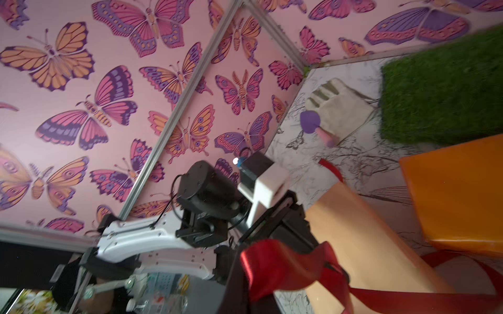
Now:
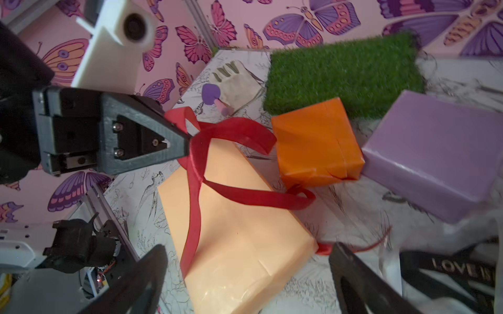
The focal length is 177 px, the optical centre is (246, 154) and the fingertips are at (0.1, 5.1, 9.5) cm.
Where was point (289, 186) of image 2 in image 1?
[439, 249]
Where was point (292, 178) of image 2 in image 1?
[447, 246]
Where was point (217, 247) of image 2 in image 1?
out of view
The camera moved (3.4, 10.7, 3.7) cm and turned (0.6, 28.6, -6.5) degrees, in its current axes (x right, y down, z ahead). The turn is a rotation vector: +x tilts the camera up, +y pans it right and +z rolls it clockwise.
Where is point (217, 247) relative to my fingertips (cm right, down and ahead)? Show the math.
Match in image 1: out of view, so can't triangulate
Estimated depth ≈ 23.4 cm
Right of the camera ≈ -3.9 cm
Down from the camera ≈ 11.5 cm
Offset = (right, down, depth) - fingertips = (-3.9, 11.5, 23.4) - (0.1, 5.1, 9.5) = (-4.0, 6.4, 13.9) cm
Would the fingertips close on that exact spot? no
